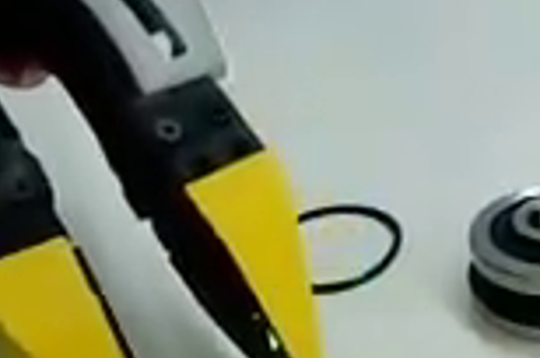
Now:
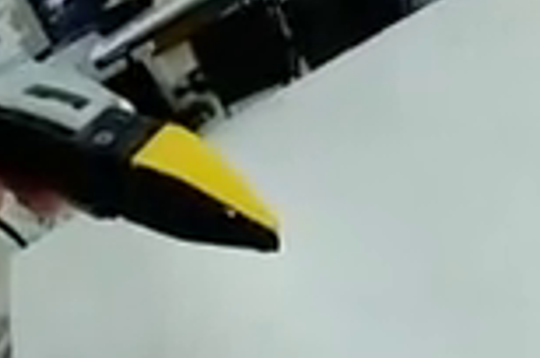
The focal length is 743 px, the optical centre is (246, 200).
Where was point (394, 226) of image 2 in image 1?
[351, 68]
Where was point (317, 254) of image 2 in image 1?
[273, 79]
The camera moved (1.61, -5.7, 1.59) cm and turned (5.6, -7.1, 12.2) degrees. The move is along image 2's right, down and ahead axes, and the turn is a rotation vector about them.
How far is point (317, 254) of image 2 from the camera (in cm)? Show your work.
Match in image 1: (273, 79)
Lens distortion: small
With the camera's turn undone = (273, 79) rotated by (-5.6, 7.1, -12.2) degrees = (346, 139)
Disparity in y = 139 - 254 = -115 px
Pixels from centre = 139 - 200 = -61 px
Depth = (focal length × move down - pixels from centre × move ahead) / disparity = (743 × (-5.7) - (-61) × 1.59) / (-115) = (-4235.1 - (-96.99)) / (-115) = -4138.11 / (-115) = 36.0 cm
